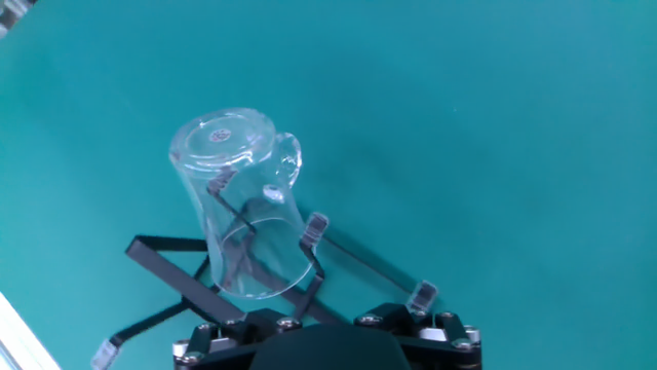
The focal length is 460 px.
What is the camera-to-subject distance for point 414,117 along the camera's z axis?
44.4cm

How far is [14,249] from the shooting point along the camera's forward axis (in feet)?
1.592

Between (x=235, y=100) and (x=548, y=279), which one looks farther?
(x=235, y=100)

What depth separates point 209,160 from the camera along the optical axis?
31.2 centimetres

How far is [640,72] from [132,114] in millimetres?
491

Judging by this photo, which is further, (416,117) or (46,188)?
(46,188)

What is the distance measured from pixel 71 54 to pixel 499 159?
0.458 m

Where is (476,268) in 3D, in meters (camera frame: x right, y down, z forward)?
(0.131, 0.070, 0.421)

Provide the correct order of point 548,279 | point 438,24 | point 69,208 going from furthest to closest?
point 69,208 > point 438,24 > point 548,279

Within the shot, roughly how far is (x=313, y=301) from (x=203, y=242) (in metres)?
0.116

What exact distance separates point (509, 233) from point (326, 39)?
256 mm

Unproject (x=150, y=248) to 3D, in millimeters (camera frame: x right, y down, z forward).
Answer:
(-114, 35, 291)

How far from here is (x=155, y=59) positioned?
48.8 centimetres

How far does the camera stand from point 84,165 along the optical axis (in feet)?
1.592

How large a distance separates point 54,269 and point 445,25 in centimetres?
46.1

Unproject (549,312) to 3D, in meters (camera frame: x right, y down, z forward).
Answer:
(0.190, 0.106, 0.408)

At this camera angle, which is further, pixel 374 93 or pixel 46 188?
pixel 46 188

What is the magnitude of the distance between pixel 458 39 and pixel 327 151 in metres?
0.164

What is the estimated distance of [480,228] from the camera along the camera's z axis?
0.424 meters

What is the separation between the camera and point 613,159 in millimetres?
414

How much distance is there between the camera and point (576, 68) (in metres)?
0.427

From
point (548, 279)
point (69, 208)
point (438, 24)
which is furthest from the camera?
point (69, 208)

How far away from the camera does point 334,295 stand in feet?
1.429
